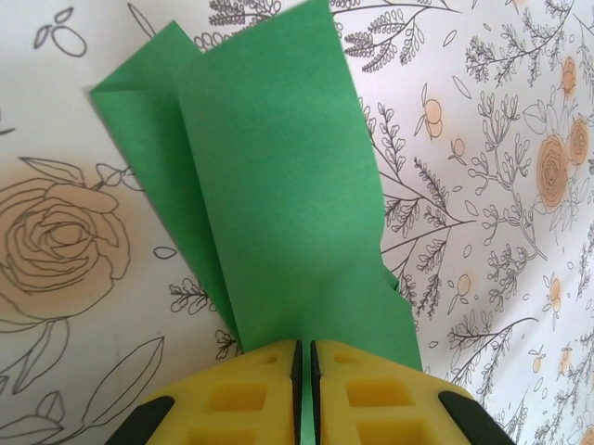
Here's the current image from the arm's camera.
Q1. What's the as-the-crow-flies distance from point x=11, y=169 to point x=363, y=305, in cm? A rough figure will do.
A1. 9

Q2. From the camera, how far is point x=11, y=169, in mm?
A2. 62

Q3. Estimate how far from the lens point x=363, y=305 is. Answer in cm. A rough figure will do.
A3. 11

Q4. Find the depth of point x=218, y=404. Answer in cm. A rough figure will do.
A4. 7

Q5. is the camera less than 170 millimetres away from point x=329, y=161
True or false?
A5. true

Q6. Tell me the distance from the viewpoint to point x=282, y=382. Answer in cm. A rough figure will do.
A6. 7

